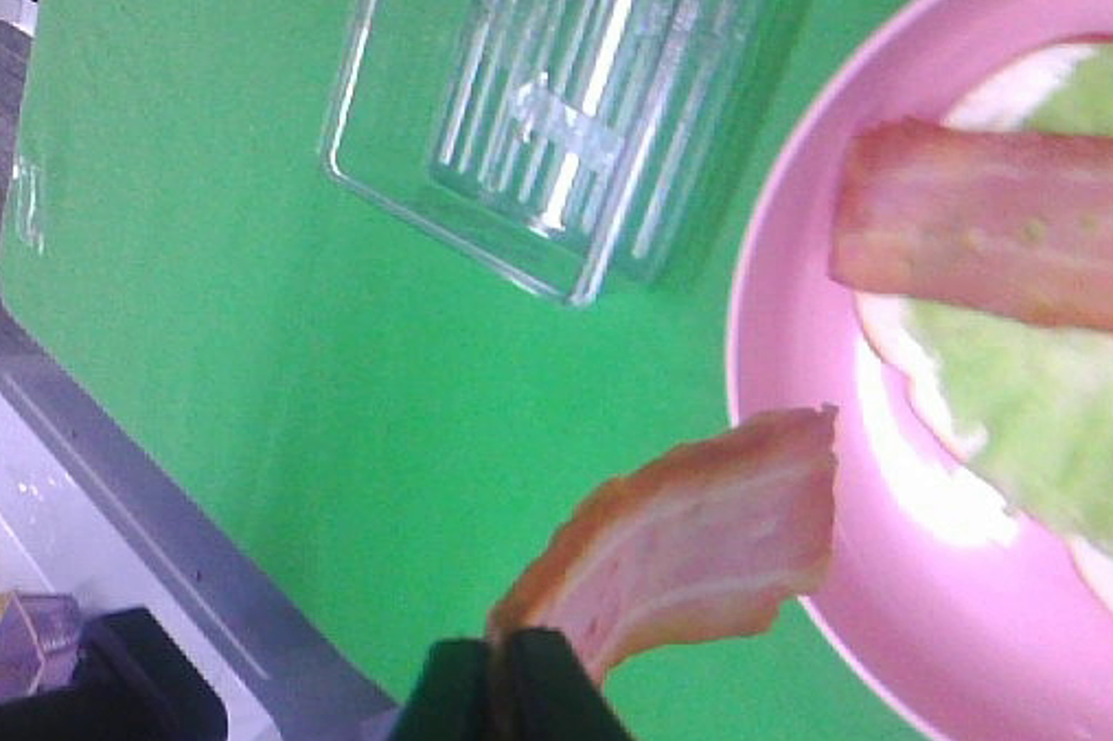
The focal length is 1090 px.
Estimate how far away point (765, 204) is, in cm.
31.0
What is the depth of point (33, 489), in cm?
118.9
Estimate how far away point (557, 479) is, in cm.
40.4
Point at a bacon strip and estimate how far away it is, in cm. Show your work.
Position in the image: (1050, 229)
Endpoints: (1002, 315), (1024, 132)
Apparent size = sqrt((1024 - 1002)^2 + (315 - 132)^2) = 184 px
True size ≈ 4.4 cm
Distance from the camera = focal length * true size / apparent size = 1090 * 4.4 / 184 = 26.1 cm
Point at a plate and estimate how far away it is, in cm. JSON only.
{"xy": [951, 601], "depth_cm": 30.4}
